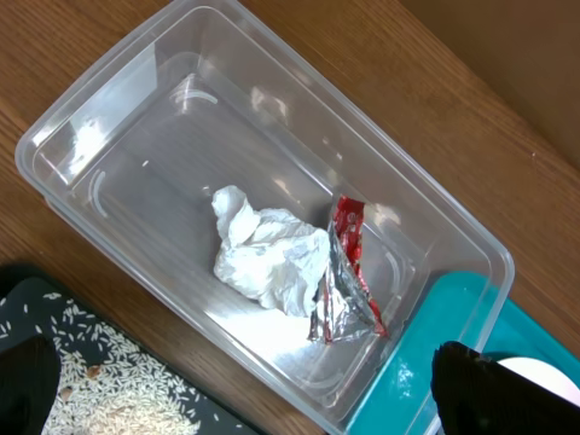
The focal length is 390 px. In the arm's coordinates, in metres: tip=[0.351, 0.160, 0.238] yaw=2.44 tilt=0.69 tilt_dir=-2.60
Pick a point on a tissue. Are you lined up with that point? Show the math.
Tissue: pixel (274, 248)
Where the gripper would land, going straight down: (170, 313)
Gap right in the picture: about 0.076 m
Gap up in the picture: about 0.053 m
Picture right, in the arm's axes = (cos(yaw), sin(yaw)) = (cos(2.44), sin(2.44)) = (-0.764, 0.645)
Picture up, in the arm's axes = (-sin(yaw), cos(yaw)) = (-0.645, -0.764)
Move = gap right * picture right + gap up * picture up = 0.076 * (-0.764, 0.645) + 0.053 * (-0.645, -0.764) = (-0.092, 0.009) m
Goal = tip + move = (0.351, 0.160) + (-0.092, 0.009) = (0.259, 0.169) m
Distance to move = sqrt((-0.092)^2 + 0.009^2) = 0.092 m
Lined up (within 0.02 m)? 0.092 >= 0.02, so no
